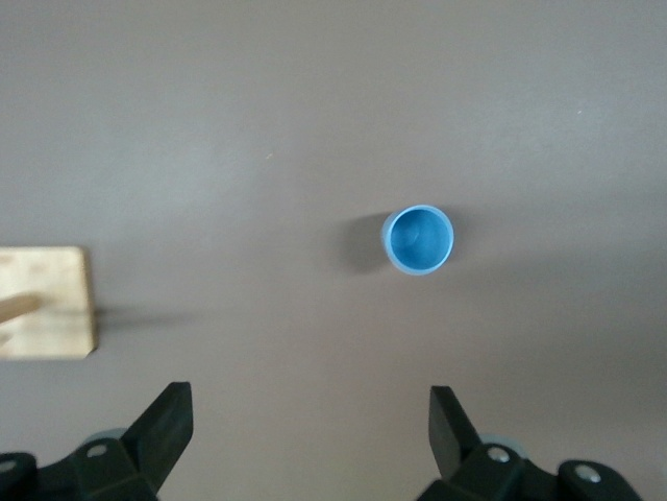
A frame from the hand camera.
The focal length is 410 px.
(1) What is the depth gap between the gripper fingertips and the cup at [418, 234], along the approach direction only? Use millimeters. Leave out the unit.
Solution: 412
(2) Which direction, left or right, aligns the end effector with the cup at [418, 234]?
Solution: right
